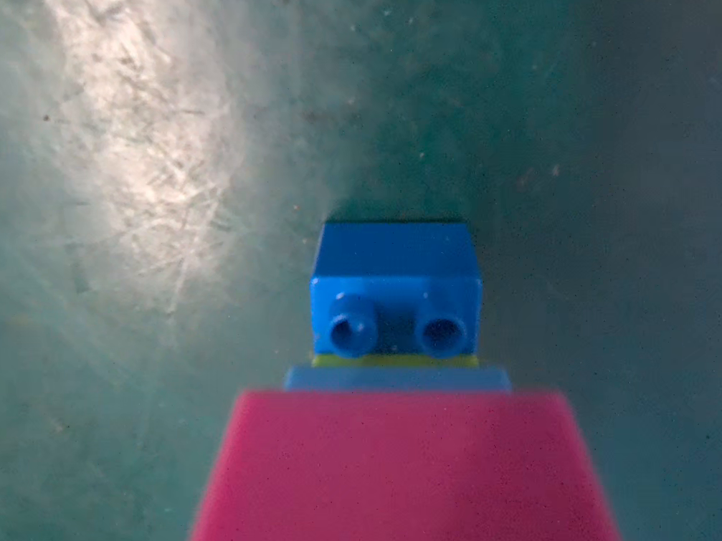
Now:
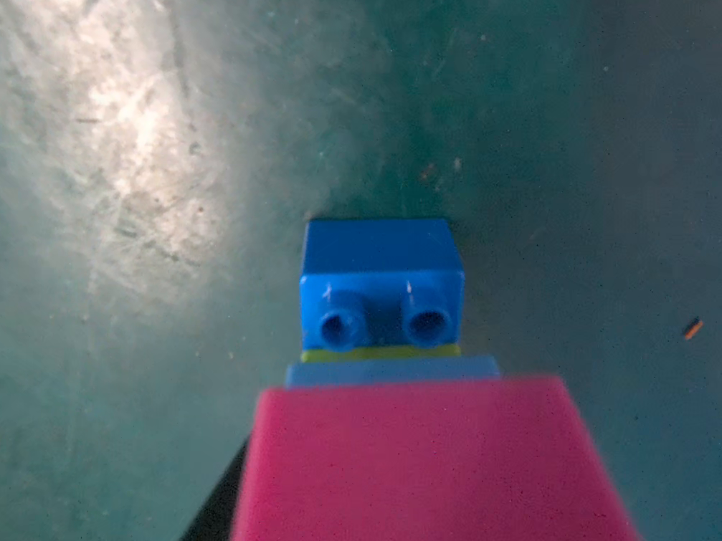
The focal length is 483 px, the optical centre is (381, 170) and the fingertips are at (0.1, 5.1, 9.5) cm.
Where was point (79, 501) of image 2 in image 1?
[143, 496]
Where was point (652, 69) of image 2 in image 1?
out of view
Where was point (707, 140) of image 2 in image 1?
out of view
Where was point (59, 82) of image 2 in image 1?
[171, 72]
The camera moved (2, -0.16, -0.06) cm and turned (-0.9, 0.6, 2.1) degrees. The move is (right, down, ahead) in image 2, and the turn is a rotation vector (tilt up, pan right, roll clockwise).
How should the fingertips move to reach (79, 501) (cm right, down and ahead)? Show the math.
Match in image 1: (143, 496)
Lens distortion: small
Without the rotation = (143, 496) rotated by (0.9, -0.6, -2.1) degrees = (151, 495)
Shift in x = 151 - 79 = 72 px
Pixels from centre = 151 - 381 = -230 px
Depth = (focal length * move right - pixels from centre * move ahead) / shift = (483 * 2 - (-230) * (-0.06)) / 72 = (966 - 13.8) / 72 = 952.2 / 72 = 13.2 cm
Right of the camera: about -8.3 cm
Down from the camera: about 8.5 cm
From the fingertips = (right, down, depth) - fingertips = (-8.3, 8.5, 13.2) - (0.1, 5.1, 9.5) = (-8.4, 3.4, 3.7) cm
Between the fingers? no
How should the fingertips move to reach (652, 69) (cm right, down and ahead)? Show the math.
Match in image 1: out of view, so can't triangulate
Depth by eye: about 10.2 cm
Right of the camera = (x - centre x) * depth / focal length = (652 - 381) * 10.2 / 483 = 5.7 cm
Down from the camera = (y - centre y) * depth / focal length = (69 - 170) * 10.2 / 483 = -2.1 cm
From the fingertips = (right, down, depth) - fingertips = (5.7, -2.1, 10.2) - (0.1, 5.1, 9.5) = (5.6, -7.2, 0.7) cm
Between the fingers? no
